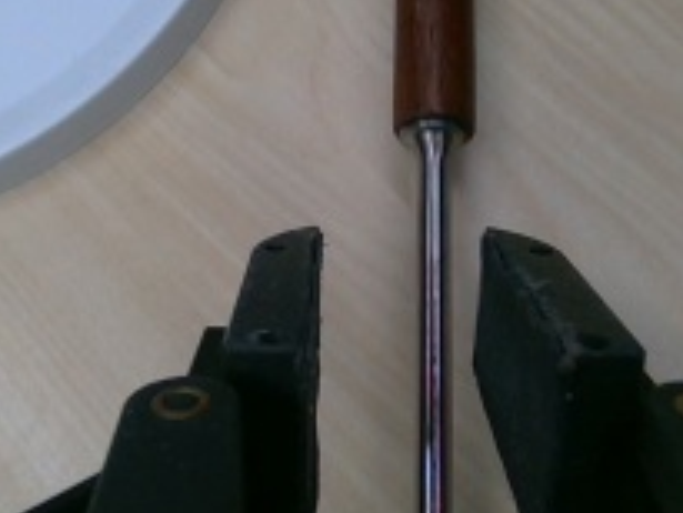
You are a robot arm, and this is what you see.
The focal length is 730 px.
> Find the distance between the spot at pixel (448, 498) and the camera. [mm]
118 mm
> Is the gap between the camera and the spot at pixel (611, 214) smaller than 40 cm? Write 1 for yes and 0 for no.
1
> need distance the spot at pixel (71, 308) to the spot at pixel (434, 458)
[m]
0.091 m
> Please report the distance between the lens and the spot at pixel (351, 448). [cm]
15.0 cm
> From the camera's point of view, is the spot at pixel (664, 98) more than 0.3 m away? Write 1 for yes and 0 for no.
0
